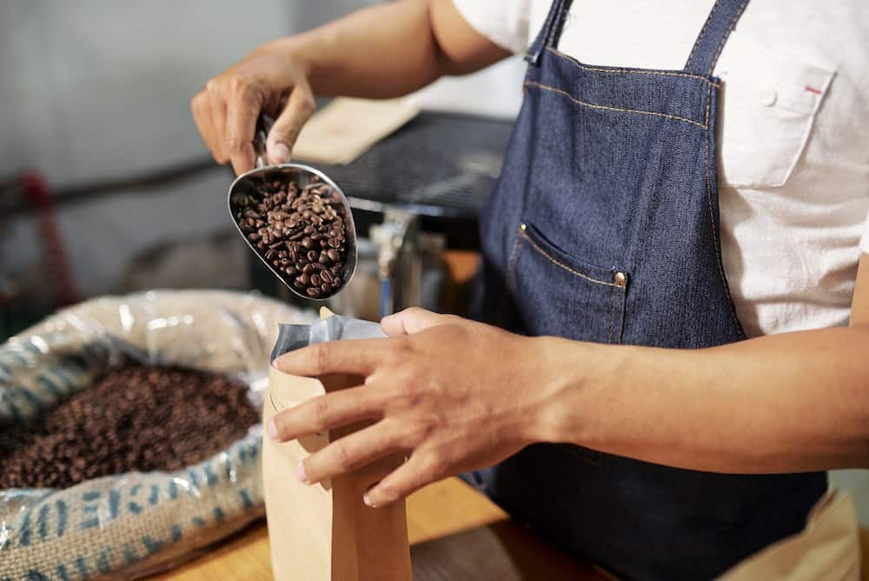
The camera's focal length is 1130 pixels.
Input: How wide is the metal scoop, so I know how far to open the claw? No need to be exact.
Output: 7 cm
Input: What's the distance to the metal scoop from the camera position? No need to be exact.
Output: 74 cm
